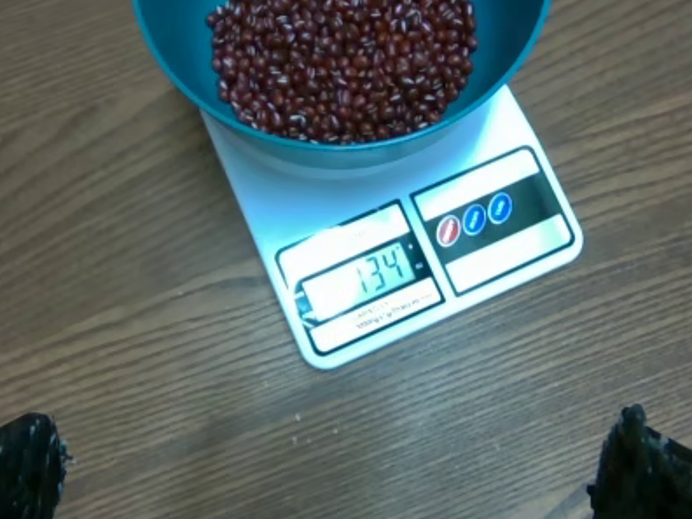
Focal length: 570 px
How far does the camera sit from pixel x=512, y=86? Roughly is fine. Don't use digits.
=> Thirty-two centimetres
Estimate how far from the lens pixel x=647, y=380 is. Roughly is fine. Don't use digits.
=> Twenty-eight centimetres
How far away from the viewer does pixel x=65, y=229 sit? Roughly is fine. Don't use digits.
=> Thirty centimetres
What distance separates pixel x=320, y=9 from the camera? Roughly is fine. Don't use digits.
=> Twenty-seven centimetres
how far between pixel x=65, y=229 and pixel x=320, y=9
Roughly is fine. Don't use digits.
=> Eighteen centimetres
Pixel x=290, y=366 closer than 18 centimetres to the lens? (Y/N)
=> N
